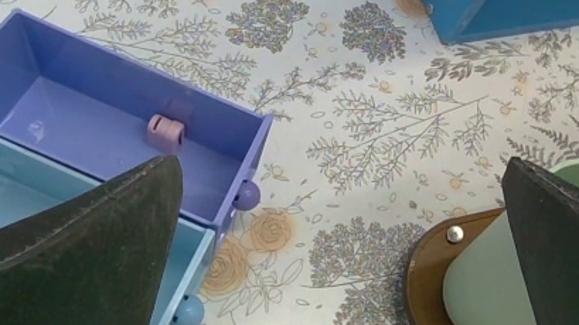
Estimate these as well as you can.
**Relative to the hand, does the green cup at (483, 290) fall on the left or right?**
right

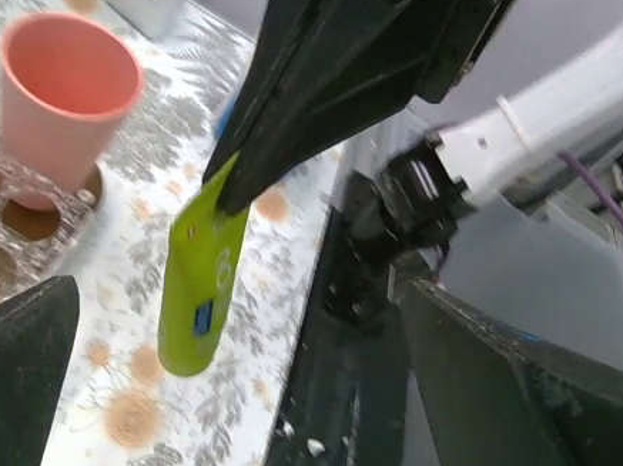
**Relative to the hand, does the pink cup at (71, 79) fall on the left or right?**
left

